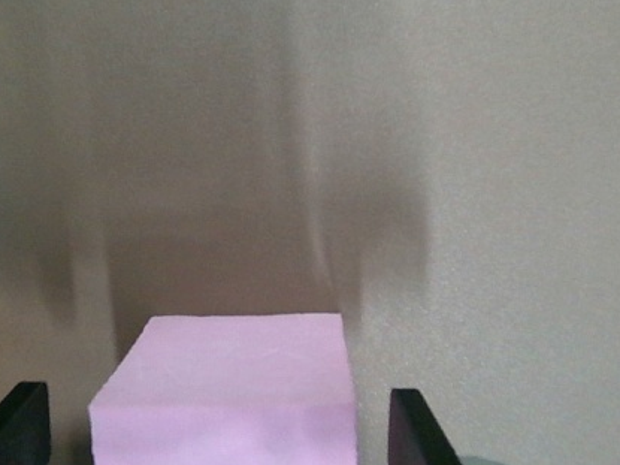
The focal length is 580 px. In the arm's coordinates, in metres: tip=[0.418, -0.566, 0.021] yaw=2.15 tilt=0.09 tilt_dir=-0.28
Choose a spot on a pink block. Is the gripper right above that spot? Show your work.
Pink block: at (223, 432)
Where the gripper would land: (220, 417)
Offset right in the picture ~ 0.005 m
Offset up in the picture ~ 0.015 m, after correcting for the viewing angle (in raw pixels, the point is below the landing spot)
Picture right, in the arm's axes = (cos(yaw), sin(yaw)) = (cos(2.15), sin(2.15)) = (-0.547, 0.837)
Picture up, in the arm's axes = (-sin(yaw), cos(yaw)) = (-0.837, -0.547)
Move = offset right * picture right + offset up * picture up = 0.005 * (-0.547, 0.837) + 0.015 * (-0.837, -0.547) = (-0.015, -0.004) m
Goal = tip + move = (0.418, -0.566) + (-0.015, -0.004) = (0.403, -0.570) m
Distance to move = sqrt((-0.015)**2 + (-0.004)**2) = 0.016 m
Lined up (within 0.02 m)? 0.016 < 0.02, so yes
